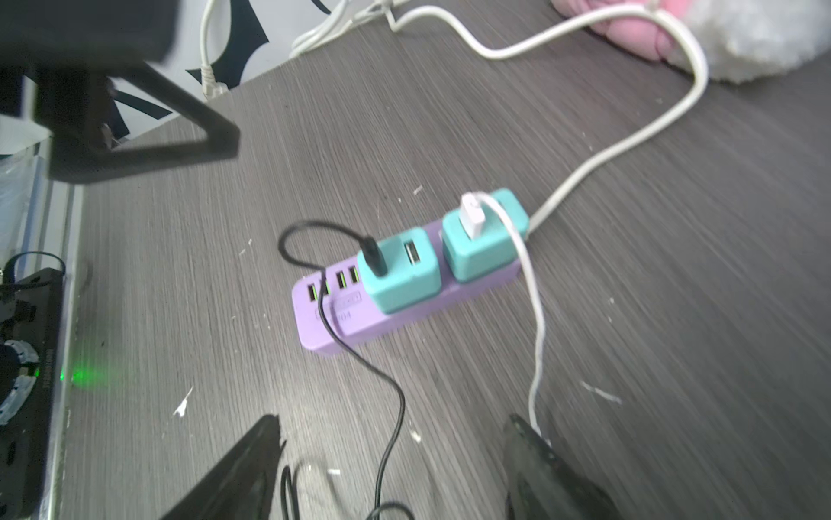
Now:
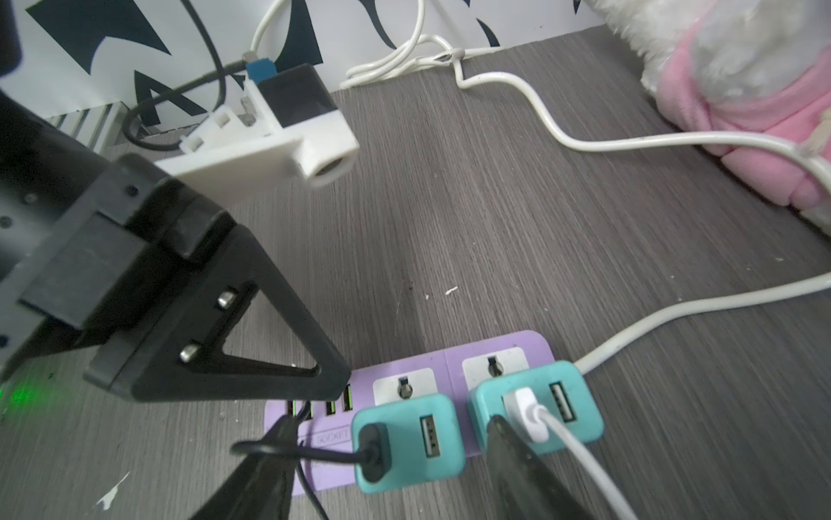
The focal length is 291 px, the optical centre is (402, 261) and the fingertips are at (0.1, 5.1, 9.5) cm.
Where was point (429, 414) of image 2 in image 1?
[410, 240]
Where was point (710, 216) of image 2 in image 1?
[607, 83]
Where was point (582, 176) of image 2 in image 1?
[506, 78]
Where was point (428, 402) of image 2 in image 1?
[408, 233]
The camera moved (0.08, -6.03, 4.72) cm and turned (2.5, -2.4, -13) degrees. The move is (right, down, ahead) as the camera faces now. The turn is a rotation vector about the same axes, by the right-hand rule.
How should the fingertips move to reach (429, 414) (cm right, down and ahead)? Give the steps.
In image 1: (410, 240)
Lens distortion: small
Without the rotation = (410, 240) rotated by (-2.5, 2.4, 13) degrees = (425, 256)
Parallax in y = 256 - 414 = -158 px
Pixels from centre = 256 - 261 = -5 px
Depth = (focal length * move down - pixels from centre * move ahead) / parallax = (291 * (-6.03) - (-5) * 4.72) / (-158) = (-1754.73 - (-23.6)) / (-158) = -1731.13 / (-158) = 11.0 cm
Right of the camera ~ 1.0 cm
Down from the camera ~ 5.3 cm
Offset = (right, down, depth) - fingertips = (1.0, 5.3, 11.0) - (0.1, 5.1, 9.5) = (0.9, 0.2, 1.5) cm
Would the fingertips close on that exact spot? maybe
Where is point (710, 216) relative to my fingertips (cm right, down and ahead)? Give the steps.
In image 1: (607, 83)
Lens distortion: small, but non-square pixels can throw off triangulation
Depth by eye ~ 20.6 cm
Right of the camera ~ 21.9 cm
Down from the camera ~ -3.0 cm
Offset = (right, down, depth) - fingertips = (21.9, -3.0, 20.6) - (0.1, 5.1, 9.5) = (21.8, -8.1, 11.1) cm
Would the fingertips close on that exact spot? no
